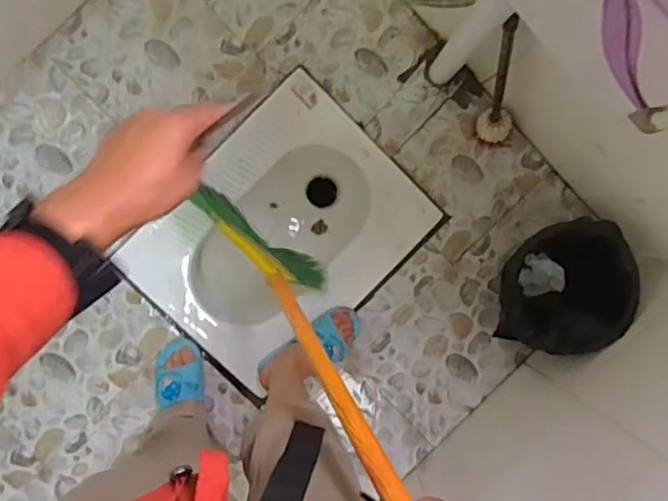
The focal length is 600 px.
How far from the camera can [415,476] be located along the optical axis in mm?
1238

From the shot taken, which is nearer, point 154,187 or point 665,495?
point 154,187

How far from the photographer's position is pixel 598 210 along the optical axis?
1.17 metres

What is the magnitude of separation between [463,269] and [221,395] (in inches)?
22.81

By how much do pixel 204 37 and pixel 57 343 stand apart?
0.70 metres

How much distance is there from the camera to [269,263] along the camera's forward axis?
3.324 feet

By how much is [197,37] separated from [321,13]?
0.26m

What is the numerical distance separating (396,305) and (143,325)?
0.53m

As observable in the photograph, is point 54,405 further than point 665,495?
Yes

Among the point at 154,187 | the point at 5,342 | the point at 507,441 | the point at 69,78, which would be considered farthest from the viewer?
the point at 69,78

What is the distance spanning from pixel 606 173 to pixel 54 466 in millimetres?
1244

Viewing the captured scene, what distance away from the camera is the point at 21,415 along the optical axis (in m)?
1.25

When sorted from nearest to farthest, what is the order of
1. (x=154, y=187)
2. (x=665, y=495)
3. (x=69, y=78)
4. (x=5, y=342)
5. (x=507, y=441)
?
(x=5, y=342)
(x=154, y=187)
(x=665, y=495)
(x=507, y=441)
(x=69, y=78)

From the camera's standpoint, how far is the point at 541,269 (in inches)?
47.97

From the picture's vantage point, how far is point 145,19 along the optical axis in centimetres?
121.1

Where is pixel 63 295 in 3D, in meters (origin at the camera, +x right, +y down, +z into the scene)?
(-0.164, 0.027, 0.367)

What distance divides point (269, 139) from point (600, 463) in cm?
83.0

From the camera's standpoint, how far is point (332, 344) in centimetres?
122.5

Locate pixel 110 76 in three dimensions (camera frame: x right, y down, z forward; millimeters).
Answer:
(-455, -355, 1229)

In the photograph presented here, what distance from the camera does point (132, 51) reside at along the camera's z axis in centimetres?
121.8

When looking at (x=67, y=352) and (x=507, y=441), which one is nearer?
(x=507, y=441)

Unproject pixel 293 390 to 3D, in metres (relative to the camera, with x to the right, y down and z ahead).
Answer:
(-0.073, 0.251, 1.071)

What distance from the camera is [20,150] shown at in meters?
1.23
